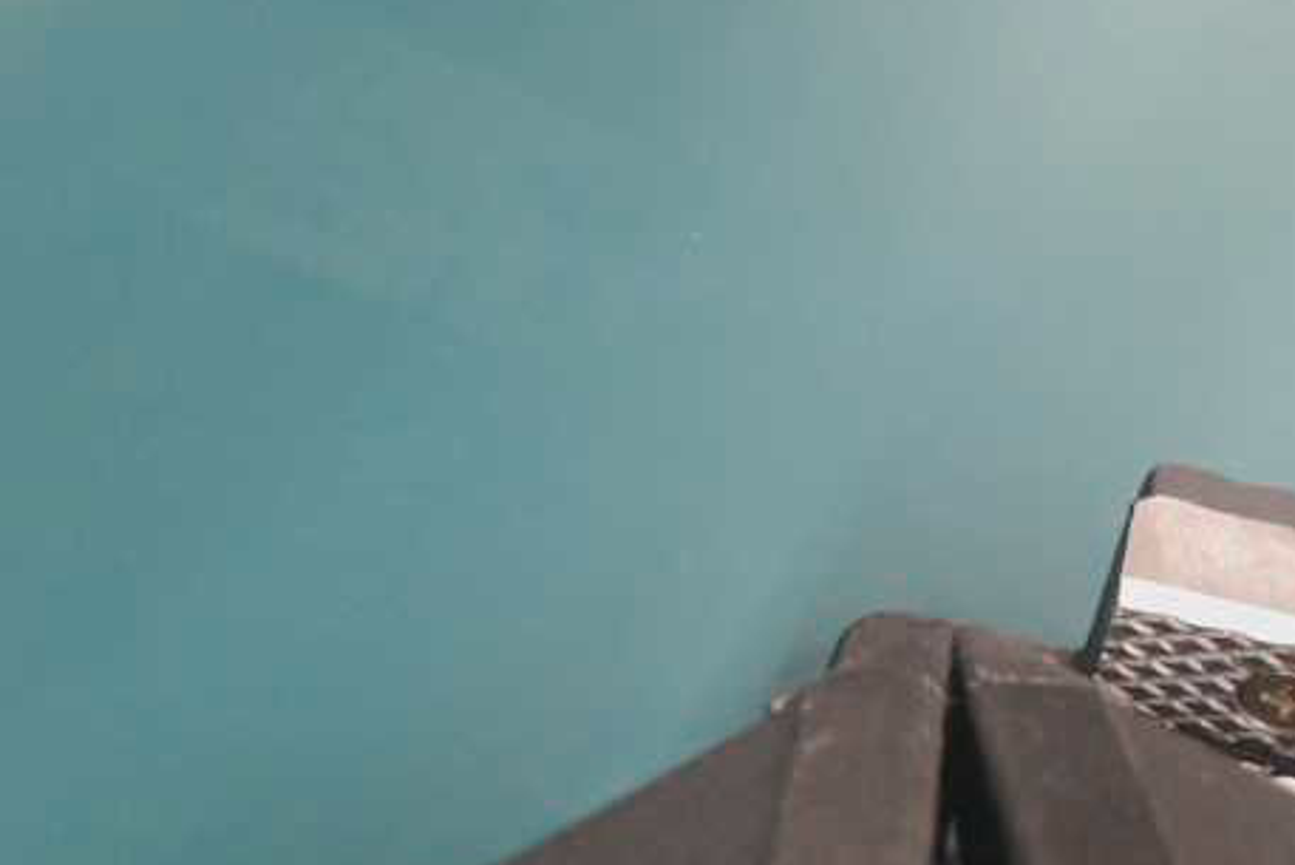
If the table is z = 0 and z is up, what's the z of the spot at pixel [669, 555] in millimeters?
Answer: 0 mm
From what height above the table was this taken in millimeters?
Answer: 212 mm
